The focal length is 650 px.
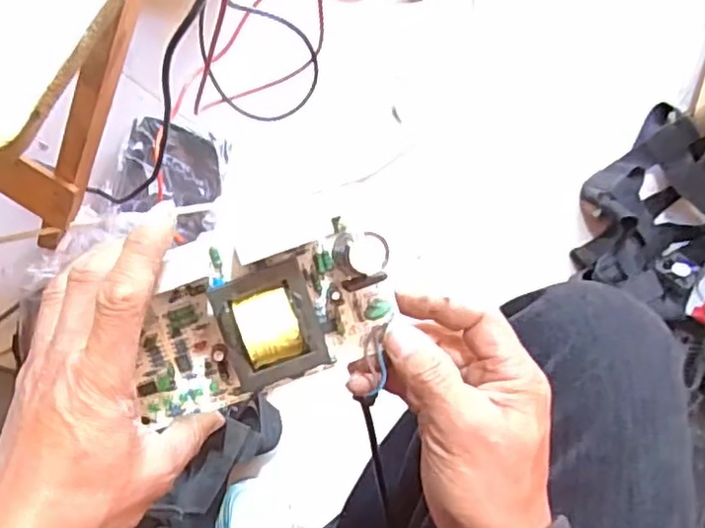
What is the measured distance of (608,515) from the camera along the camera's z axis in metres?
0.38

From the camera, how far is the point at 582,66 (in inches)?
41.23

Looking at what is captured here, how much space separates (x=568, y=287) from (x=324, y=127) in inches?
20.14

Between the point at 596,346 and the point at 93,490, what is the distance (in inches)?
11.85

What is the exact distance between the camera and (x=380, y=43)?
0.96m

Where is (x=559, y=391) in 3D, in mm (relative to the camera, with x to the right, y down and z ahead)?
(119, 79, 405)

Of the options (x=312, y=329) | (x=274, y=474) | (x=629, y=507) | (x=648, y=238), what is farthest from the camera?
(x=648, y=238)

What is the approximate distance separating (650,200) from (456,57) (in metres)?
0.34

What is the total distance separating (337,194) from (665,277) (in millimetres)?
469

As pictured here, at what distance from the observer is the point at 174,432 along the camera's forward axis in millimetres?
306

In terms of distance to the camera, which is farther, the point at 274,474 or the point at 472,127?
the point at 472,127

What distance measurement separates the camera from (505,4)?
1.04m

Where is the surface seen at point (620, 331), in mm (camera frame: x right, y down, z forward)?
(154, 44, 417)

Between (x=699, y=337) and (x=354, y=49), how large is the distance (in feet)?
2.03

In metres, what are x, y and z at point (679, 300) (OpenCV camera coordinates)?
(0.433, 0.062, 0.977)

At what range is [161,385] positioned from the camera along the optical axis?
33.4 cm

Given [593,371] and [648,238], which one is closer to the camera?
[593,371]

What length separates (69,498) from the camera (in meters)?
0.26

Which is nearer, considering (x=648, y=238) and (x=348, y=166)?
(x=348, y=166)

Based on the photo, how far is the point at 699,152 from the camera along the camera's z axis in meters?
0.99

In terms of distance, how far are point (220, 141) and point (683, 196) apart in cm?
63.9

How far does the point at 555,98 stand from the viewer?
1.02 meters

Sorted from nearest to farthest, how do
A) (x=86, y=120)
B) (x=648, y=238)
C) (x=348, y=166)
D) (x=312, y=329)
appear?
(x=312, y=329) → (x=86, y=120) → (x=348, y=166) → (x=648, y=238)
